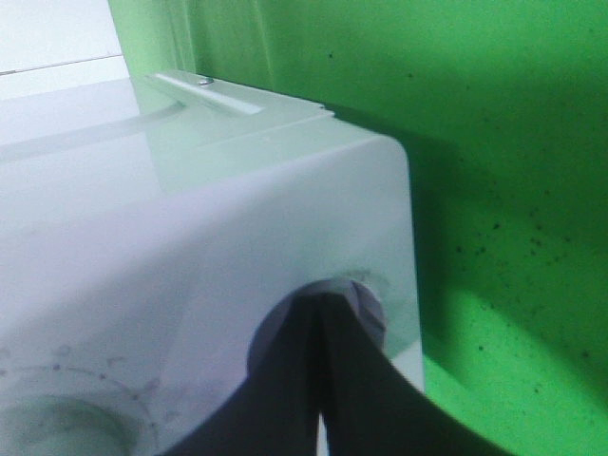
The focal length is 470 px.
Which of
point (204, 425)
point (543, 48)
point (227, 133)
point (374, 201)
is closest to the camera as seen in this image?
point (204, 425)

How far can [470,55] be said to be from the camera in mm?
102

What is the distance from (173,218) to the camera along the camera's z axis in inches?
3.49

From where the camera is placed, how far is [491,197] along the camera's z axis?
108 millimetres

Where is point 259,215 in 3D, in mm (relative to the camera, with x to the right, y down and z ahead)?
(-9, 1, 96)

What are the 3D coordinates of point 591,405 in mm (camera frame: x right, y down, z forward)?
(59, 40, 98)

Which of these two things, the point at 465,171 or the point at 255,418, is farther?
the point at 465,171

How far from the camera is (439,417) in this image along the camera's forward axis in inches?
2.76

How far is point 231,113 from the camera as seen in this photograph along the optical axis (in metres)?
0.162

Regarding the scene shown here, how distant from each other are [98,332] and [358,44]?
0.103 metres

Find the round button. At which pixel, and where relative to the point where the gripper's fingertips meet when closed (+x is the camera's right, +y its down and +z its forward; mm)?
(366, 302), offset (14, -10, -11)

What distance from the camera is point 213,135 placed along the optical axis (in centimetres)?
13.2

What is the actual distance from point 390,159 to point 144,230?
5.5cm

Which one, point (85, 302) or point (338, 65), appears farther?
point (338, 65)

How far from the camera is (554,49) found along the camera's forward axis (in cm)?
8.4

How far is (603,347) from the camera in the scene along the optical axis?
9.2cm

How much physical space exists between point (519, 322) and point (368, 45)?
8.3 cm
